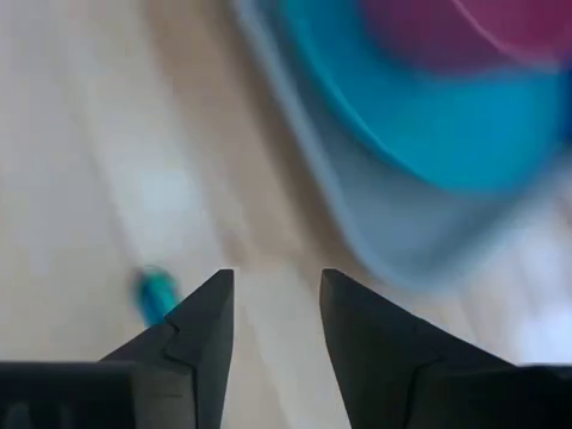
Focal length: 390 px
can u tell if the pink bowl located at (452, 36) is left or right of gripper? right
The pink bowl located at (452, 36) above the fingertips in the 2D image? yes
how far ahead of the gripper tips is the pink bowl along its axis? around 0.119m
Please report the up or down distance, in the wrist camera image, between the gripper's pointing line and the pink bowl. up: 0.073m
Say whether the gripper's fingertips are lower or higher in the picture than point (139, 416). higher
